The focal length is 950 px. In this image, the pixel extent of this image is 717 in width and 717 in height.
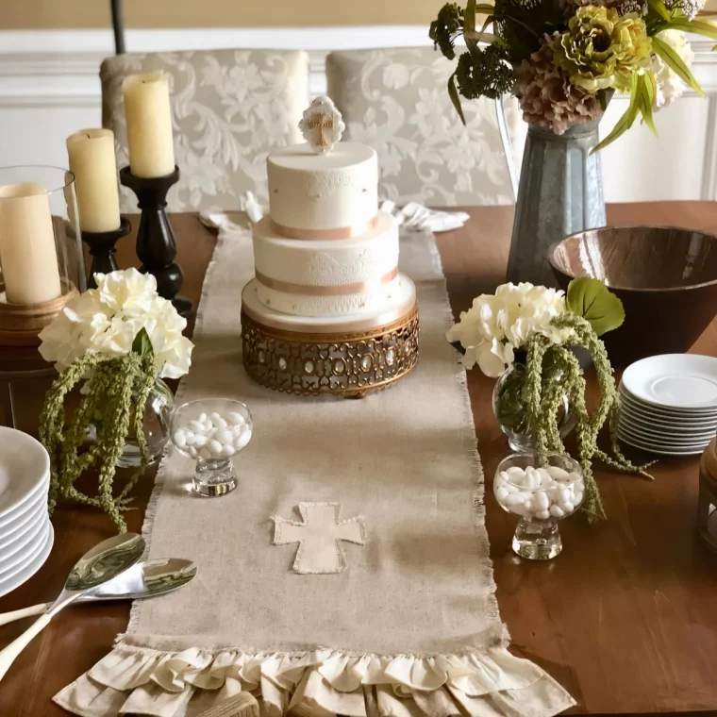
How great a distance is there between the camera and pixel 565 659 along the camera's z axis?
2.64 feet

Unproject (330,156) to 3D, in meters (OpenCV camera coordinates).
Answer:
(-0.04, -0.26, 1.22)

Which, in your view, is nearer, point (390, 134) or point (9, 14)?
point (390, 134)

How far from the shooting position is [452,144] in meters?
2.09

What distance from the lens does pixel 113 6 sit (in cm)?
258

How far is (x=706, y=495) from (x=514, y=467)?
19cm

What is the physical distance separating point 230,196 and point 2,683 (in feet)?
4.75

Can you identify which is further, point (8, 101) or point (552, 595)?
point (8, 101)

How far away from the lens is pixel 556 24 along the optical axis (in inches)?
48.7

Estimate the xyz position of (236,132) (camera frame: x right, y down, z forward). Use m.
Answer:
(-0.27, -0.49, 2.09)

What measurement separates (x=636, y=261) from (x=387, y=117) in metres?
0.87

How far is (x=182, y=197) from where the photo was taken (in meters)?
2.09

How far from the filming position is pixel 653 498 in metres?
1.02

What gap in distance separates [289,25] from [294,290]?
1735 mm

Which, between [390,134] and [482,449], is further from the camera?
[390,134]

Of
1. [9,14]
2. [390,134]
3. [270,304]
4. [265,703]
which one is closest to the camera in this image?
[265,703]

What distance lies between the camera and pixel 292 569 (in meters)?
0.92

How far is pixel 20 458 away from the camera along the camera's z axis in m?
0.95

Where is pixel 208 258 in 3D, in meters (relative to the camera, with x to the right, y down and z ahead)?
(-0.27, -0.18, 1.69)

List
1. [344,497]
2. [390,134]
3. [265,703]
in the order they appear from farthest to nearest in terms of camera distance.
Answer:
[390,134] → [344,497] → [265,703]

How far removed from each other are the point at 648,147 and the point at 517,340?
219 centimetres

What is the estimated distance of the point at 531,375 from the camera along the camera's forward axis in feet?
3.31

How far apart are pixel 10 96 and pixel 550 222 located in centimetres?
199
